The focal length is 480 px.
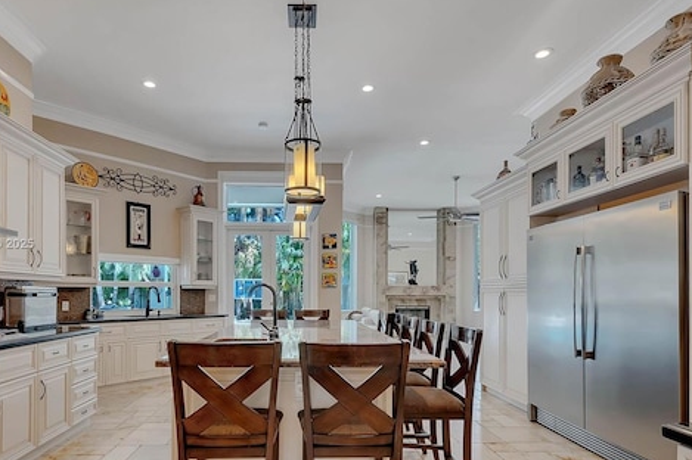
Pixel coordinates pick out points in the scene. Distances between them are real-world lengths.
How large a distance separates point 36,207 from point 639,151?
4.21 m

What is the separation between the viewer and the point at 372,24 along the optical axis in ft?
11.8

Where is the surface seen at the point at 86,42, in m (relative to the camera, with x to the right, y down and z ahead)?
(-2.09, -1.51, 3.75)

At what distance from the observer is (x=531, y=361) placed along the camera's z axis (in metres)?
4.31

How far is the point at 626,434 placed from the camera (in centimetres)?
313

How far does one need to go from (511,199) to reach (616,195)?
153 cm

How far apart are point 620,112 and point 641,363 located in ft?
5.25

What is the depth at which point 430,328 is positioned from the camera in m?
3.30

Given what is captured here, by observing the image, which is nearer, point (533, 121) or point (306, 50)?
point (306, 50)

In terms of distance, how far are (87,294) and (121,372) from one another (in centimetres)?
99

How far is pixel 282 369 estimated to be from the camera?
2.34 metres

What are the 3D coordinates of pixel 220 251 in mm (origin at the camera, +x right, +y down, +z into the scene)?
(-1809, 312, 6730)

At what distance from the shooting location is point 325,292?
6.82m

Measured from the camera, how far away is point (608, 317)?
3320mm

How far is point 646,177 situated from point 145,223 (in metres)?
5.36

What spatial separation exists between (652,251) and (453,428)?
84.4 inches

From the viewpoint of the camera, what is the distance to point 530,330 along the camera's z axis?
4.32 m

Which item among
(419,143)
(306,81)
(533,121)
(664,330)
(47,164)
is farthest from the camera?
(419,143)

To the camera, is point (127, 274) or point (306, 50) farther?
point (127, 274)

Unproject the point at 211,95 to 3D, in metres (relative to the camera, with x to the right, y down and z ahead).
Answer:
(-1.39, -1.38, 4.86)

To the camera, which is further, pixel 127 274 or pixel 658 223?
pixel 127 274

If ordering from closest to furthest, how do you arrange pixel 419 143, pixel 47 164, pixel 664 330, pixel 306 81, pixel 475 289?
pixel 664 330 → pixel 47 164 → pixel 306 81 → pixel 419 143 → pixel 475 289

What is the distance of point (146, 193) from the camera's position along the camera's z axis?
20.1 ft
